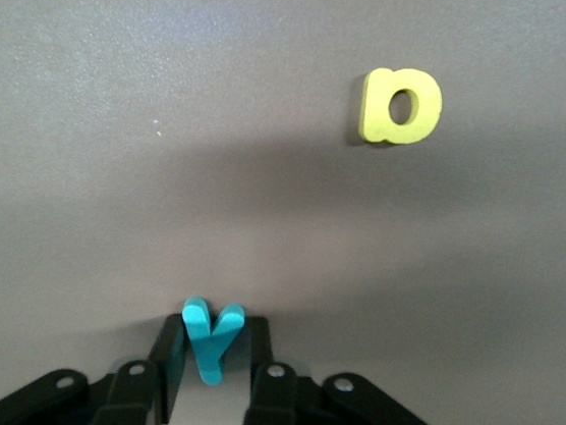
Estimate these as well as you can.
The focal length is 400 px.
need width of the yellow letter
Use inches. Answer: Approx. 1.0 inches.
What's the z-distance of the yellow letter from the camera? Use inches. Answer: Approx. 5.1 inches.
